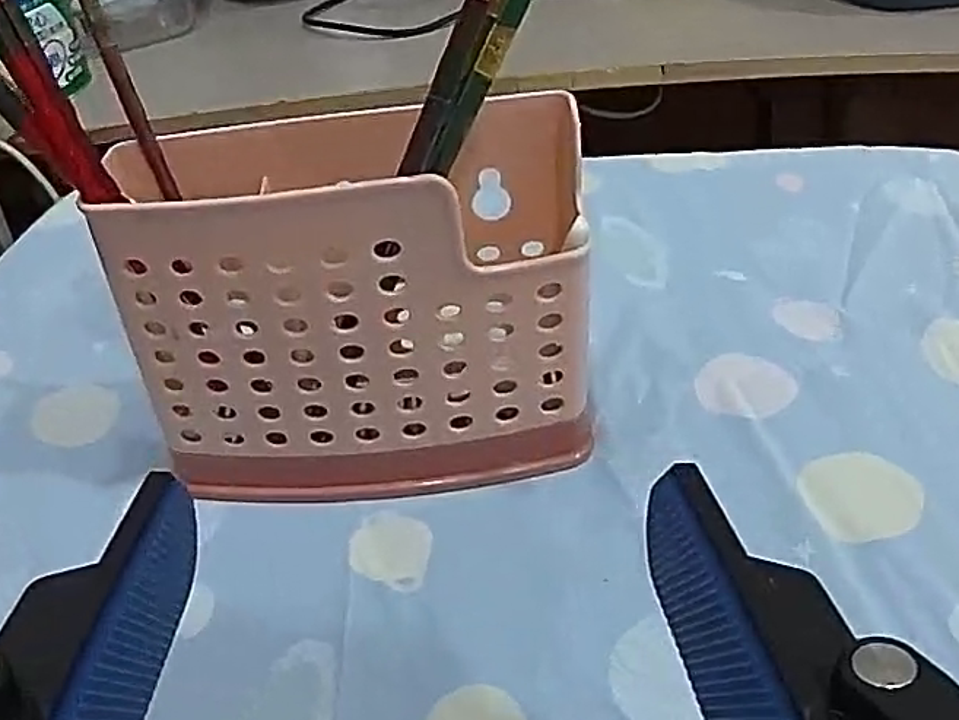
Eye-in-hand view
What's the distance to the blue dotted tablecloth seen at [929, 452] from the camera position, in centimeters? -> approx. 34.0 centimeters
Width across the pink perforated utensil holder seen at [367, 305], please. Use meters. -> approx. 0.177 meters
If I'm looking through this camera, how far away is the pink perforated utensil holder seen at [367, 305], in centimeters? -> approx. 32.6 centimeters
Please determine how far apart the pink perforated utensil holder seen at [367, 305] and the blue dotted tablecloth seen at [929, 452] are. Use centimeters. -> approx. 24.7 centimeters
